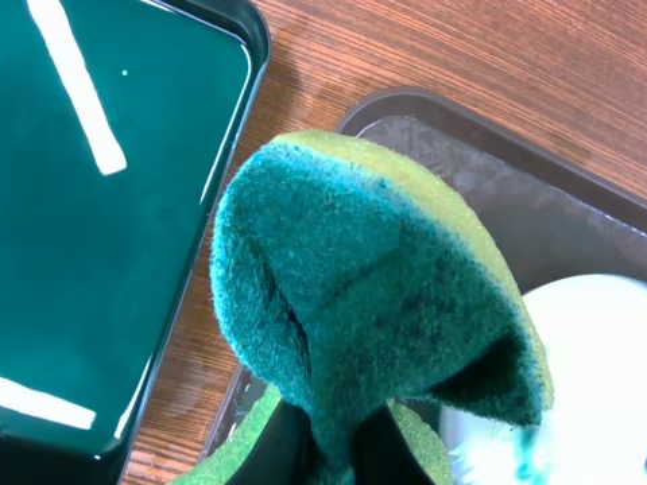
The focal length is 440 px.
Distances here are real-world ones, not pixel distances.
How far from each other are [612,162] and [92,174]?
0.320 metres

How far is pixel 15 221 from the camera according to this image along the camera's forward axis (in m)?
0.236

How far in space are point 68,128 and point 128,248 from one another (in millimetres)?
70

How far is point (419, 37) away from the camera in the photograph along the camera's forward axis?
25.5 cm

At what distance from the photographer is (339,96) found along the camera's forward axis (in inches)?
9.98

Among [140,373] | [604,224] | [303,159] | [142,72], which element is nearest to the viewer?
[303,159]

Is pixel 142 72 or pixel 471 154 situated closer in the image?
pixel 142 72

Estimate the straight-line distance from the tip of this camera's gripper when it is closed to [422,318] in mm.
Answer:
33

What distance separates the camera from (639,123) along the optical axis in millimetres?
282

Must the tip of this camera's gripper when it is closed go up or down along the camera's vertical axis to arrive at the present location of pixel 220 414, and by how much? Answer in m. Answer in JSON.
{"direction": "down", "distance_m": 0.069}

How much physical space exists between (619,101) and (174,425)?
34.8 centimetres

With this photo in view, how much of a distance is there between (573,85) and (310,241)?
0.275m

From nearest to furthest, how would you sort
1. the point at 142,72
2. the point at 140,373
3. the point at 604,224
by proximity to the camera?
the point at 142,72 < the point at 140,373 < the point at 604,224

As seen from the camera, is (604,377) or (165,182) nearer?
(165,182)

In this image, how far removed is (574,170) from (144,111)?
0.257 meters

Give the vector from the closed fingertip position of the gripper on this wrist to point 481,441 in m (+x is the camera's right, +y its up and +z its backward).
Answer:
(0.104, -0.098, -0.191)

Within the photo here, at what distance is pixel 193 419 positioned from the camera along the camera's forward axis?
26.6 cm

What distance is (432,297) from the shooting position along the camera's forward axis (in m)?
0.073

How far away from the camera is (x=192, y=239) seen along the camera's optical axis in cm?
24.9

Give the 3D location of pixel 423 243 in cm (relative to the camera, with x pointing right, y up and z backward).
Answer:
(1.6, 0.0, -7.1)

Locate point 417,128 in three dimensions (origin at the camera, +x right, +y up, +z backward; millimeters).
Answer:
(56, 68, -260)

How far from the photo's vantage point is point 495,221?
274mm

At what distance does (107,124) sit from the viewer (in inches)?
9.28

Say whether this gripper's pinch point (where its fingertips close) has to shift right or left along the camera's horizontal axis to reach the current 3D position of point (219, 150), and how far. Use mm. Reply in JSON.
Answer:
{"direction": "left", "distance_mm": 60}

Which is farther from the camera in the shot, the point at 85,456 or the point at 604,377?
the point at 604,377

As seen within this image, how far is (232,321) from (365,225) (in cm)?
2.8

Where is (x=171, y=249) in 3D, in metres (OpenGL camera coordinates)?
(-0.085, -0.004, -0.248)
